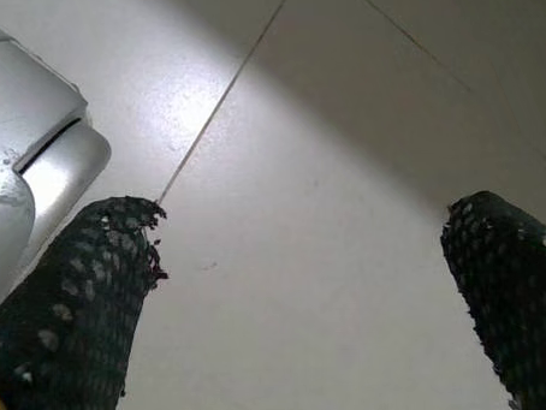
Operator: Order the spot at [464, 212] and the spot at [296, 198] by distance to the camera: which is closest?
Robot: spot at [464, 212]
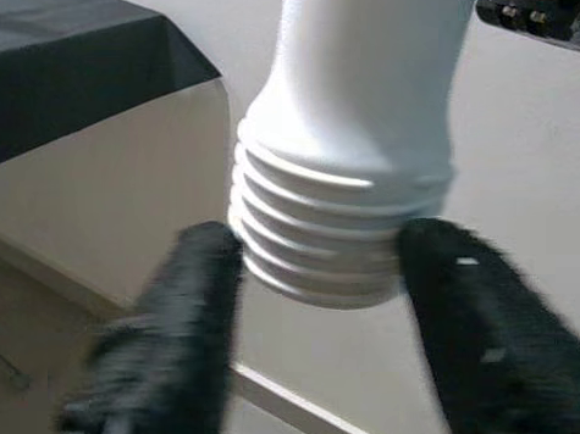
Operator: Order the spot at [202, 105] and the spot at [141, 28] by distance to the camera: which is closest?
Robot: spot at [141, 28]
